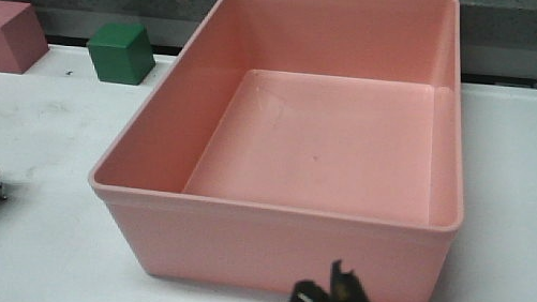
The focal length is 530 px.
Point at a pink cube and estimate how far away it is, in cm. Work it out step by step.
Location: (13, 42)
Opposite edges: (13, 2), (13, 72)
Size in the image = 72 - 2 = 70 px
True size ≈ 8.0 cm
Depth = focal length × true size / size in the image = 530 × 8.0 / 70 = 60.6 cm
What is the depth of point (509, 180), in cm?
48.6
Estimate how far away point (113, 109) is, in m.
0.573
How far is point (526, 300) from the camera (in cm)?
39.4
